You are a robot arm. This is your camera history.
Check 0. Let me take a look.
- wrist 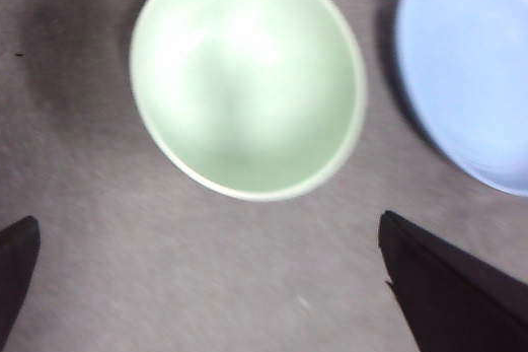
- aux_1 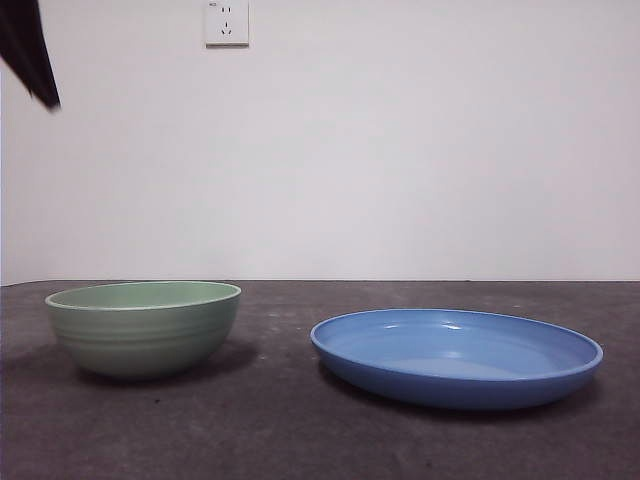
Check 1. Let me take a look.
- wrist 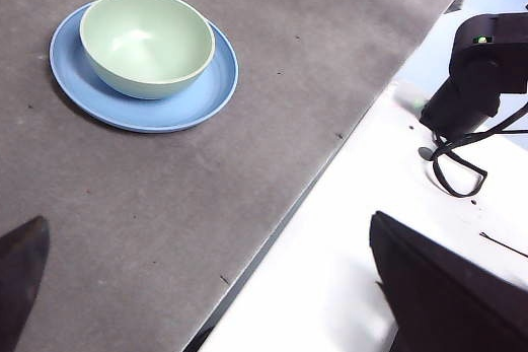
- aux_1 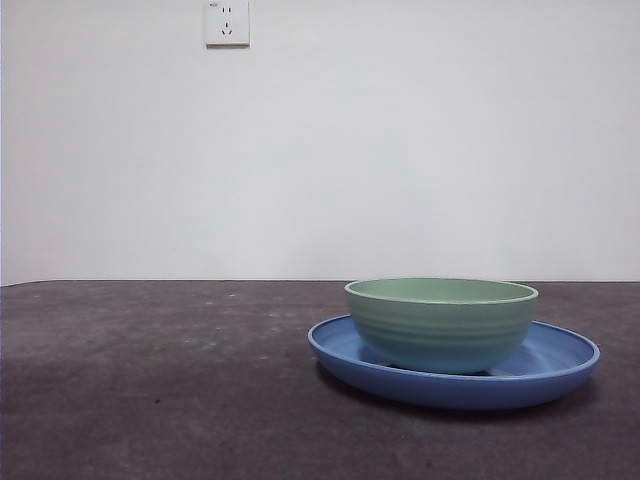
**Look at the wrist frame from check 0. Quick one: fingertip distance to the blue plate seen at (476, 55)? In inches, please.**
About 12.8 inches

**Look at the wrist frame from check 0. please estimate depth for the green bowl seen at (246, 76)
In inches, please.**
About 12.2 inches

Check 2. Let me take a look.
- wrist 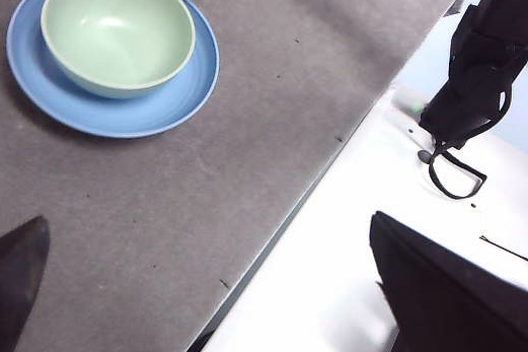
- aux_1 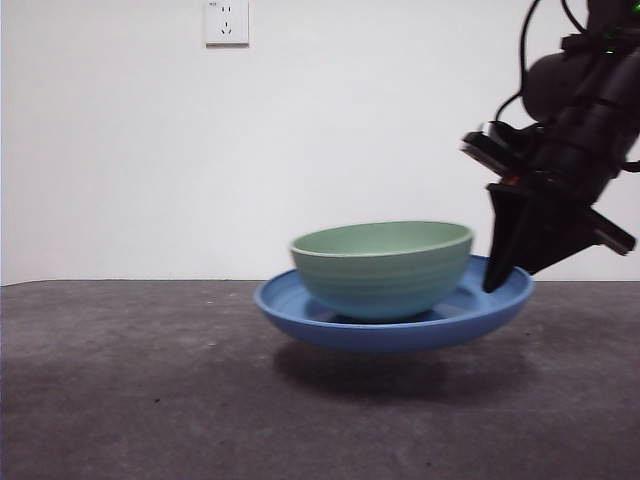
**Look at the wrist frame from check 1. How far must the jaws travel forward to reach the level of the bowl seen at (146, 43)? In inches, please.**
About 16.5 inches

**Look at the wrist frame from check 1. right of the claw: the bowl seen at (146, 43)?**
No

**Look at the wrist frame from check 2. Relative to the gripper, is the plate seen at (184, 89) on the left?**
Yes

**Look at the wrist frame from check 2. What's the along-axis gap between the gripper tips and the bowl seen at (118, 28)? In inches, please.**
About 15.6 inches

